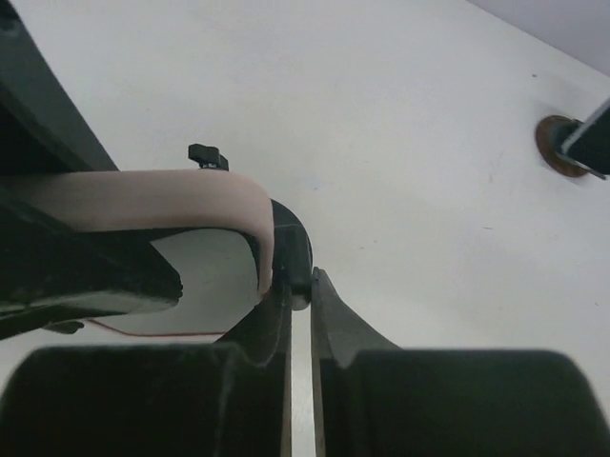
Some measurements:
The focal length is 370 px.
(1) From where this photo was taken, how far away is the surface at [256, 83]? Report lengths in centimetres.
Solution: 41.3 centimetres.
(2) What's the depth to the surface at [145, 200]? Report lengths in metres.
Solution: 0.086 metres.
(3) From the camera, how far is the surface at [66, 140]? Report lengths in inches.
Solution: 3.1 inches.
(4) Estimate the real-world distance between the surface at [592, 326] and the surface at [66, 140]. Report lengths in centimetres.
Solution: 52.1 centimetres.
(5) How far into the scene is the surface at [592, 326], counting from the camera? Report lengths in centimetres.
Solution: 41.7 centimetres.
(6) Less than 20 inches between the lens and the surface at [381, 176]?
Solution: Yes.
